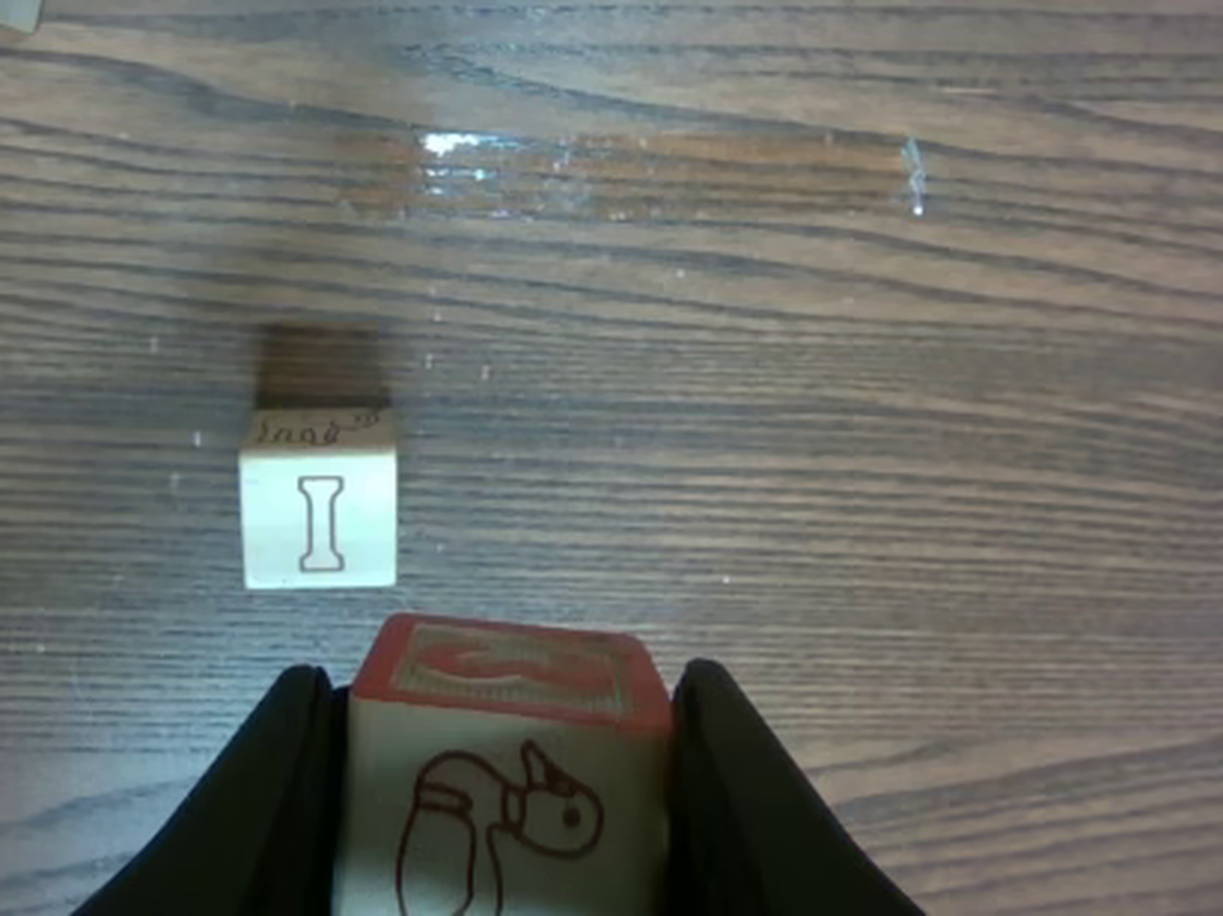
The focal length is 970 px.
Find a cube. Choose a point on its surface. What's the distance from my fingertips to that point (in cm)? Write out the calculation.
Where the fingertips would meet: pixel (466, 724), depth ≈ 9.5 cm
Cube: pixel (510, 718), depth ≈ 8.2 cm
Forward = object depth - fingertip depth = 8.2 - 9.5 = -1.3 cm
Right of the fingertips ≈ 0.4 cm
Down from the fingertips ≈ -0.5 cm
Straight-line distance = sqrt(forward^2 + right^2 + down^2) = sqrt((-1.3)^2 + 0.4^2 + (-0.5)^2) = 1.4 cm
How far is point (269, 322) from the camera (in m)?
0.209
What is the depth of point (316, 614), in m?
0.226
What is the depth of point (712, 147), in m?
0.211
